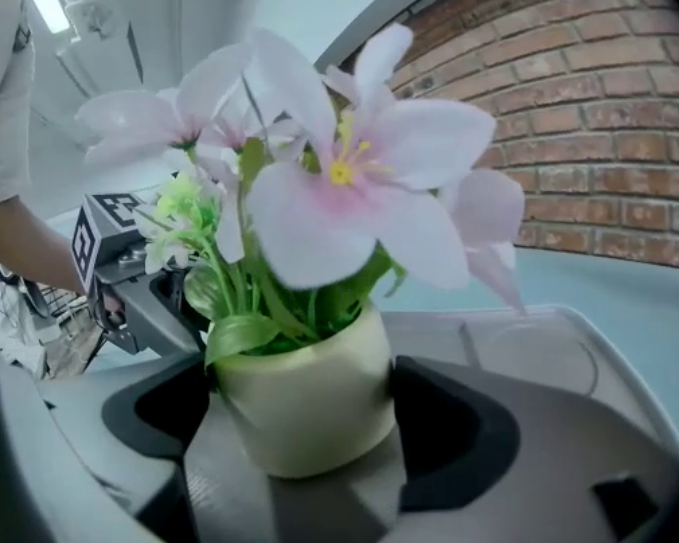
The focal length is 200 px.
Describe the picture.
A gripper's two jaws are around a pale pot of light pink and white flowers on a grey tray, with a person's arm at the left and a brick-patterned wall behind.
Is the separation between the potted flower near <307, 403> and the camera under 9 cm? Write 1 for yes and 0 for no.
1
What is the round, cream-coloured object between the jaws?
A flower pot
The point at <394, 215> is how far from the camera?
about 5.7 cm
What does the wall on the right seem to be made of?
Reddish-brown bricks
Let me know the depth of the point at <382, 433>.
about 7.7 cm
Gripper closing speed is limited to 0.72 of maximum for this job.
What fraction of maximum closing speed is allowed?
0.72 of maximum
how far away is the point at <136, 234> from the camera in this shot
about 12.1 cm
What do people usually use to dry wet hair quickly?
A hair dryer
